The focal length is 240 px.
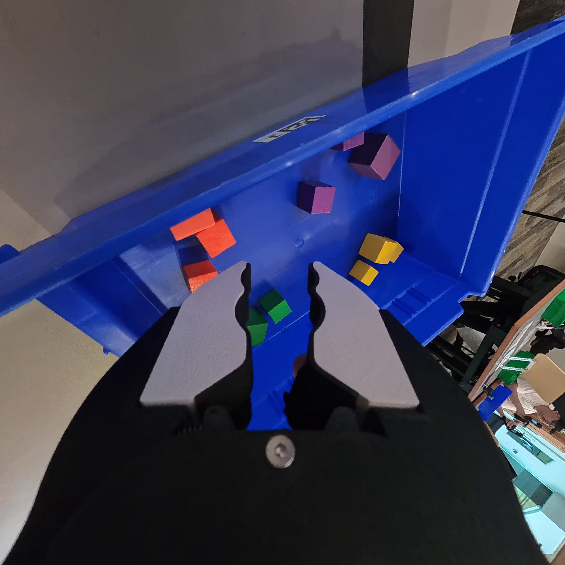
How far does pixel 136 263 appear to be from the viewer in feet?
0.531

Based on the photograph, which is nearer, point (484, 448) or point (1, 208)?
point (484, 448)

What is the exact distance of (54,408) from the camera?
7.26 inches

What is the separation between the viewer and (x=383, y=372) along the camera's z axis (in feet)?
0.231

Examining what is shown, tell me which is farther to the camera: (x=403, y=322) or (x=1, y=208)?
(x=403, y=322)

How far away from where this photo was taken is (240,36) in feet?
0.435

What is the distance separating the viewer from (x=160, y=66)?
0.122m

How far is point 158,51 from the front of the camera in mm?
119

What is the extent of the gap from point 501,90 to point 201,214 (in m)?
0.210

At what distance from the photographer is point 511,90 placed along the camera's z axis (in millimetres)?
157

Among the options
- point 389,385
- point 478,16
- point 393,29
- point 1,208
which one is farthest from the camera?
point 478,16

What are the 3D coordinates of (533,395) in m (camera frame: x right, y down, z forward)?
(2.359, 1.059, 2.331)

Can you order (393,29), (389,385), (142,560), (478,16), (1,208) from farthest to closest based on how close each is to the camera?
(478,16)
(393,29)
(1,208)
(389,385)
(142,560)

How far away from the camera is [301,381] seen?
200 millimetres

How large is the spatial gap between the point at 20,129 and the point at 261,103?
12.3 centimetres

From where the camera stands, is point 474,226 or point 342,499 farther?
point 474,226

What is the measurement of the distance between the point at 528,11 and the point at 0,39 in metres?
2.134

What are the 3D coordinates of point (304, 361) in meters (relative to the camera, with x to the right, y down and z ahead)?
(0.018, 0.064, 0.200)

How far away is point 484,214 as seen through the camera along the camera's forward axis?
0.686 ft

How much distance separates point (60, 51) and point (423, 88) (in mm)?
149

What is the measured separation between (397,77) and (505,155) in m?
0.098

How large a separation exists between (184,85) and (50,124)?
0.219 feet

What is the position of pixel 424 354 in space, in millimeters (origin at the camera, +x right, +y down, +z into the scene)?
(44, 22, 76)
